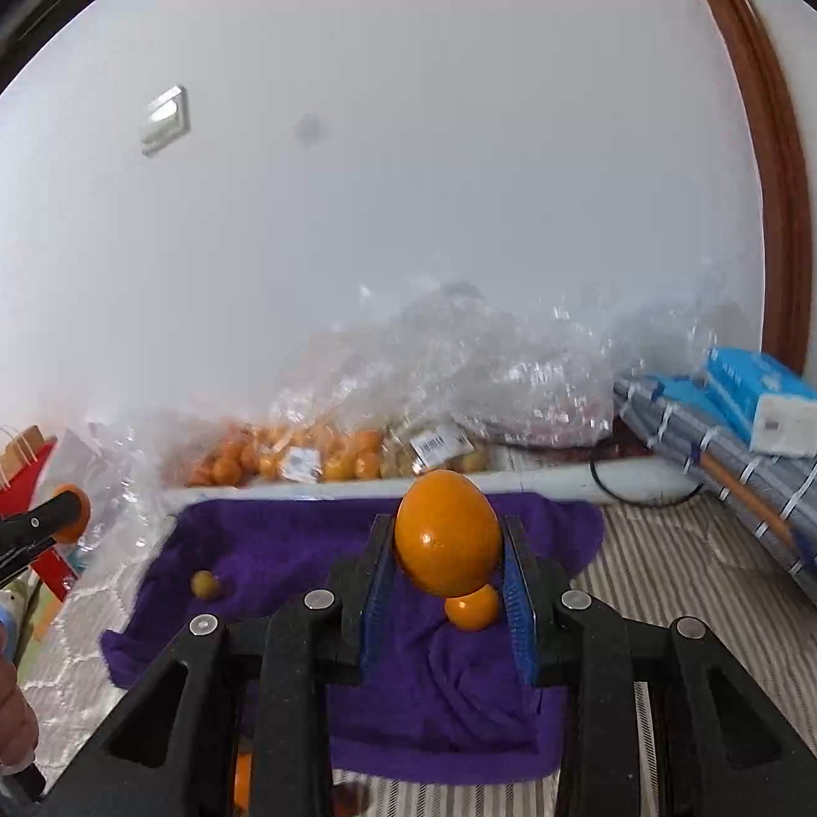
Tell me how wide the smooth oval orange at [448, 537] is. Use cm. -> Somewhere near 3.0 centimeters.
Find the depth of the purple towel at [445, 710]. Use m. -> 0.180 meters from the camera.
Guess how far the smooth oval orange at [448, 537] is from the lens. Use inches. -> The camera is 4.0 inches from the smooth oval orange at [448, 537].
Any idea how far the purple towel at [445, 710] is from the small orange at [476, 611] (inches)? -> ~2.6 inches
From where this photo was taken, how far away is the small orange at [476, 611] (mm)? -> 220 millimeters or so.
